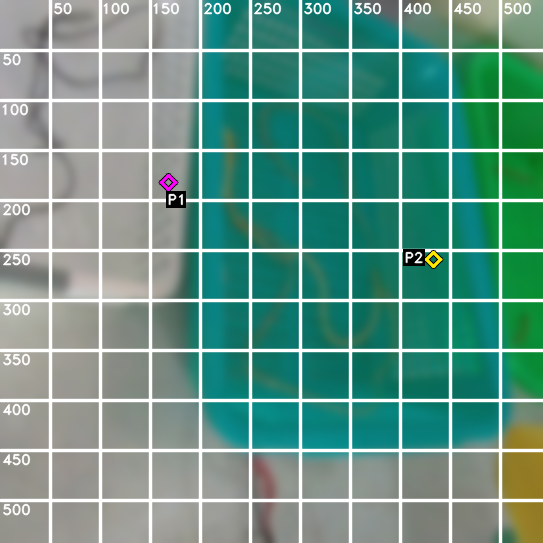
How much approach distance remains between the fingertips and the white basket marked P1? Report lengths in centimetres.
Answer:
About 26.8 cm, forward only.
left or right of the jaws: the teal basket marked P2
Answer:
Right for the teal basket marked P2.
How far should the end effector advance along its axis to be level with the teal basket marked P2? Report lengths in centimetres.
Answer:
Close to 34.1 cm.
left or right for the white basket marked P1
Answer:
Should be left.
